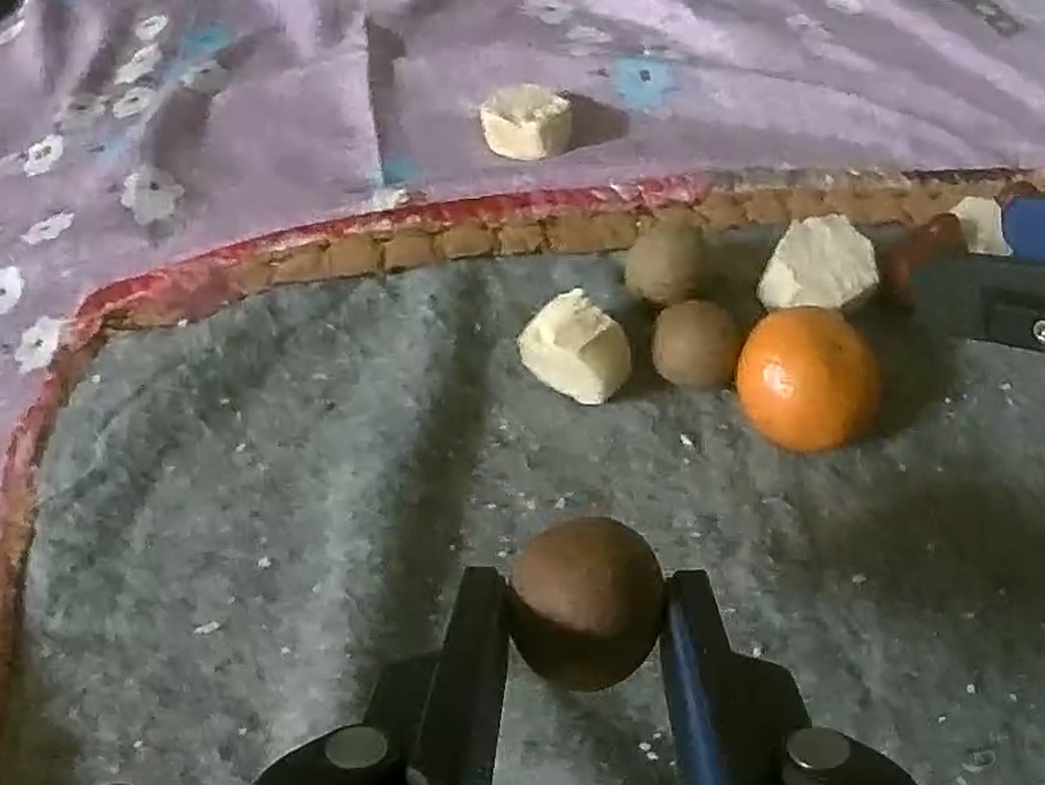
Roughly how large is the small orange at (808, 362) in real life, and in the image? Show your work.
True size ≈ 3.2 cm
Opposite edges: (808, 306), (808, 452)
Size in the image = 452 - 306 = 146 px
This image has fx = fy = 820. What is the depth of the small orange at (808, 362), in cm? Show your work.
Distance = focal length * true size / size in the image = 820 * 3.2 / 146 = 18.0 cm
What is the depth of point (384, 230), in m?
0.21
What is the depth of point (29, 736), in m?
0.14
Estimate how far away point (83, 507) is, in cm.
16.7
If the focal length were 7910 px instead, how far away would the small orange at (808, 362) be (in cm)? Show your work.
Distance = focal length * true size / size in the image = 7910 * 3.2 / 146 = 173.4 cm
